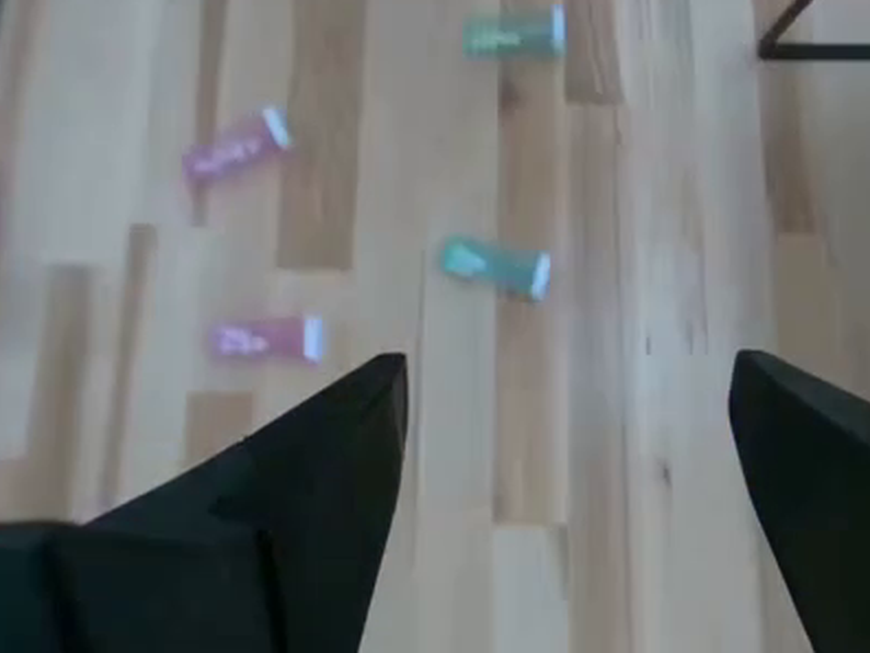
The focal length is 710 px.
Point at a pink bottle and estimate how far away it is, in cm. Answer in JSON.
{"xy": [257, 139], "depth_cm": 44.3}
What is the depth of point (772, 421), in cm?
9.1
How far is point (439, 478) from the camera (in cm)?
40.9
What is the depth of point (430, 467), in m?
0.410
